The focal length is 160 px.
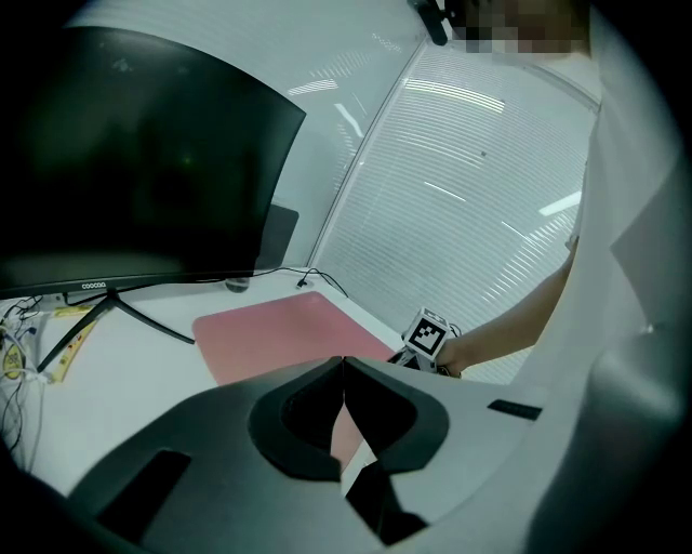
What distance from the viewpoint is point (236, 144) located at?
0.615 ft

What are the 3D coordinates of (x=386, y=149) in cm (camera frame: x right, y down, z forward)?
(19.5, -57.8, 62.1)

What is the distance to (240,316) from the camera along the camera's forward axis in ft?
1.174

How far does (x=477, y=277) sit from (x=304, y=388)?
2.226 ft

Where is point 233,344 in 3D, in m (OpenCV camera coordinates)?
(-0.226, 0.138, 0.284)

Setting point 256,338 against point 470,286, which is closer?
point 256,338

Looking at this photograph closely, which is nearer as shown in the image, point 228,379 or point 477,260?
point 228,379

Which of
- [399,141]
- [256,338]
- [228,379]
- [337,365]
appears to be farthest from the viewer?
[399,141]

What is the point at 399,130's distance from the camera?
576 millimetres

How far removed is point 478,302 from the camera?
51.1 cm

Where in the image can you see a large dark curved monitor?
(130,162)

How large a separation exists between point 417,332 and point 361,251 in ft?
1.676

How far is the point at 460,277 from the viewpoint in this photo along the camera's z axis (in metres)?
0.539

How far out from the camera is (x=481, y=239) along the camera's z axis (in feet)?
1.595

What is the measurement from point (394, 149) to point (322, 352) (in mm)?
832

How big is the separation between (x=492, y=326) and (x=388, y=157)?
0.741 metres

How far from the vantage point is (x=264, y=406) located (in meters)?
0.047

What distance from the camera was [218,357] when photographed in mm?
244
